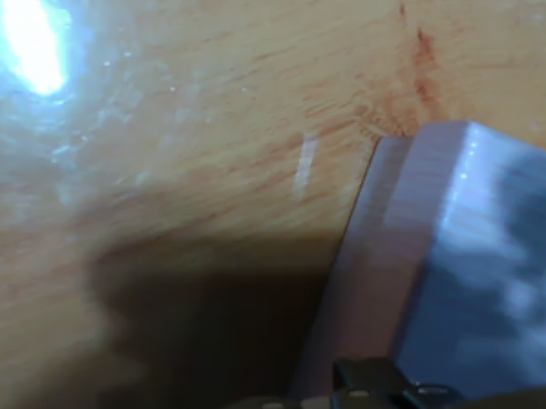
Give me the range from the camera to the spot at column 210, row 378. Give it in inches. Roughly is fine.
11 in

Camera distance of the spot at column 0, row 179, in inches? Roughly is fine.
11 in

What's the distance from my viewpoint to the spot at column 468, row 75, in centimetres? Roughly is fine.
31 cm

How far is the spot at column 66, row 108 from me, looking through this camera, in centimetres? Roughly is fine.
27 cm

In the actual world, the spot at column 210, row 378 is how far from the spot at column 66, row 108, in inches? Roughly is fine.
4 in

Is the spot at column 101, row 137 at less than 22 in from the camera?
yes

